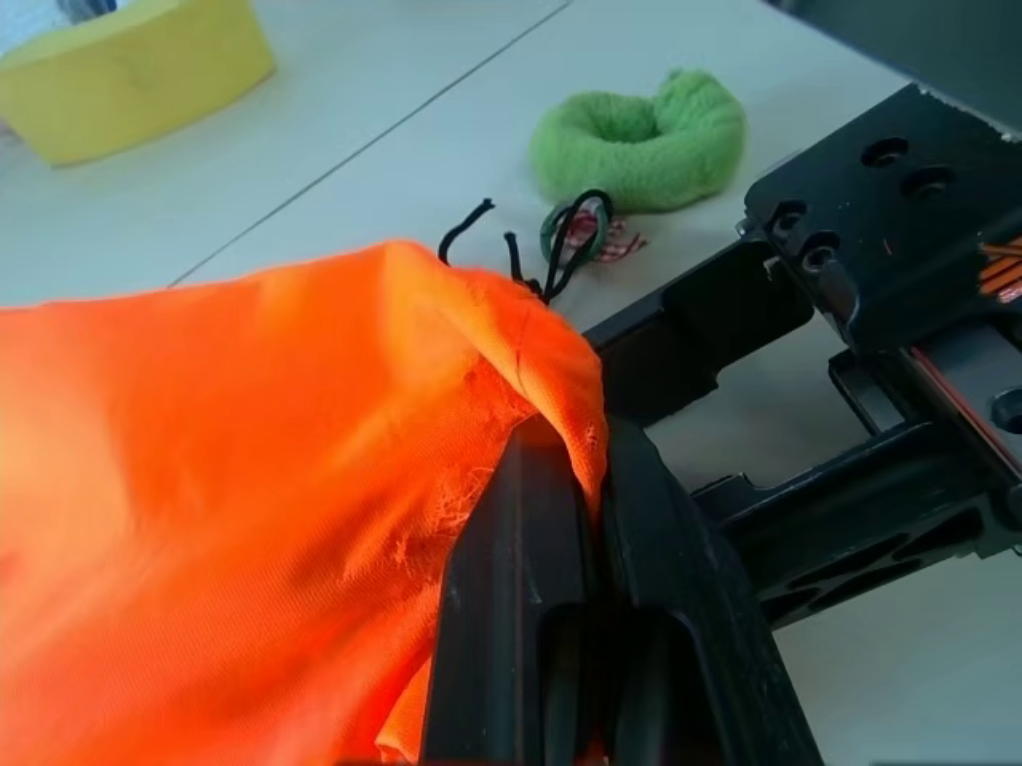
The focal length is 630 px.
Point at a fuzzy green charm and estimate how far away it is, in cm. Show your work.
Position in the image: (661, 152)
Endpoints: (535, 171), (744, 124)
Apparent span = sqrt((744 - 535)^2 + (171 - 124)^2) = 214 px
Real span: about 7.2 cm
Distance from the camera = focal length * real span / apparent span = 630 * 7.2 / 214 = 21.2 cm
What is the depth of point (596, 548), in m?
0.07
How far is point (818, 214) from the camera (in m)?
0.10
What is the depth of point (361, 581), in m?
0.10
